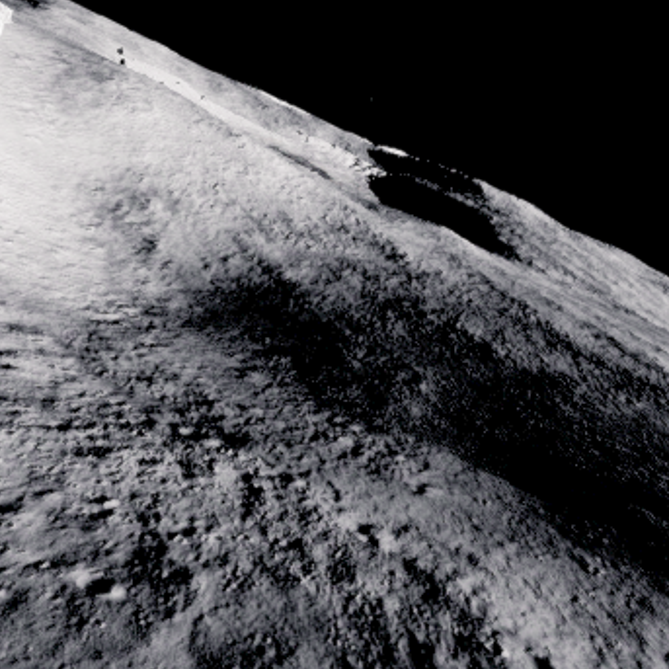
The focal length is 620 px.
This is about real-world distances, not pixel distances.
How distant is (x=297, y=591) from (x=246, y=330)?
1581 inches

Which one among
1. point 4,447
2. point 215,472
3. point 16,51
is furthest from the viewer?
point 16,51

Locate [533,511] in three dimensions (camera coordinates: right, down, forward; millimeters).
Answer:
(10499, 9175, 32528)

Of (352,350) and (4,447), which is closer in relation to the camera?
(4,447)

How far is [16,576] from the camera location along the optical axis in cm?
1465

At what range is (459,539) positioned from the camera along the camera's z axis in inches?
1022

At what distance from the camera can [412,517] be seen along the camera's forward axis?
27.0 metres

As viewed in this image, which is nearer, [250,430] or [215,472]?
[215,472]

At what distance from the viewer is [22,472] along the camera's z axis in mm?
19572

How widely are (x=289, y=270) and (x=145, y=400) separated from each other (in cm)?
4538

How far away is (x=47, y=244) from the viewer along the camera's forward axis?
56.4 m

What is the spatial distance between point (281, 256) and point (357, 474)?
51.5m

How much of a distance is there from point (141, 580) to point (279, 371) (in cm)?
3220

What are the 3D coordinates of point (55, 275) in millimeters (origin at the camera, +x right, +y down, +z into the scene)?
(-20732, -4818, 51815)

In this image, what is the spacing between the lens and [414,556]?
75.0ft

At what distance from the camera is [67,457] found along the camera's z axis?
2188cm

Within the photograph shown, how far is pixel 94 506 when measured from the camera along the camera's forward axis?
1904cm

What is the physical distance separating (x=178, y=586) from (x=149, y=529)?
9.35 ft

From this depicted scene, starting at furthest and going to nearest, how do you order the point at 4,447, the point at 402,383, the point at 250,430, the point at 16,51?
1. the point at 16,51
2. the point at 402,383
3. the point at 250,430
4. the point at 4,447

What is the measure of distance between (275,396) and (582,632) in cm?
2512

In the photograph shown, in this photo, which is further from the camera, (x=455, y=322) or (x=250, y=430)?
(x=455, y=322)

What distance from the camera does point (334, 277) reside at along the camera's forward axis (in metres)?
78.7

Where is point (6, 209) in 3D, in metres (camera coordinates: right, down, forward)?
(-26.79, -10.83, 56.81)
